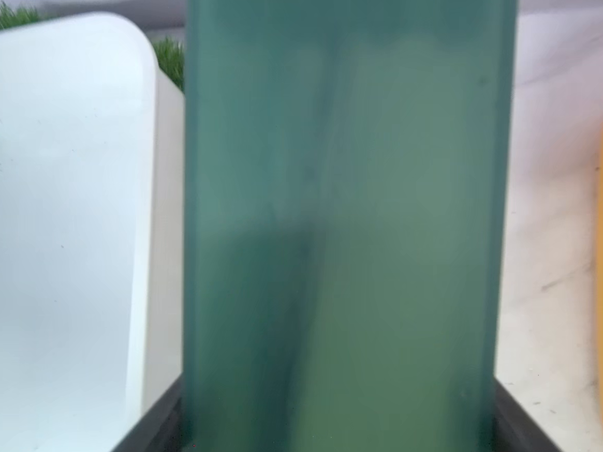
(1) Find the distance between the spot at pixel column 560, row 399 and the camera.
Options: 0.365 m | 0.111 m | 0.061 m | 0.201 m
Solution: 0.201 m
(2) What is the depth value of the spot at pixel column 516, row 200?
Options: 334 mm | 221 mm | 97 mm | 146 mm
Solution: 221 mm
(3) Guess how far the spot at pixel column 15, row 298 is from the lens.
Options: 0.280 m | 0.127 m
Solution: 0.280 m
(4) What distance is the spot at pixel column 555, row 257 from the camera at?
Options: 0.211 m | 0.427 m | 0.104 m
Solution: 0.211 m
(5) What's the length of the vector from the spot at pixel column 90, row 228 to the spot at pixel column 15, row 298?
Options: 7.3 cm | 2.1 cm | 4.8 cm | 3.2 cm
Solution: 7.3 cm
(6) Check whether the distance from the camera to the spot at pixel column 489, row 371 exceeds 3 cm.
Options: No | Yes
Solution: Yes
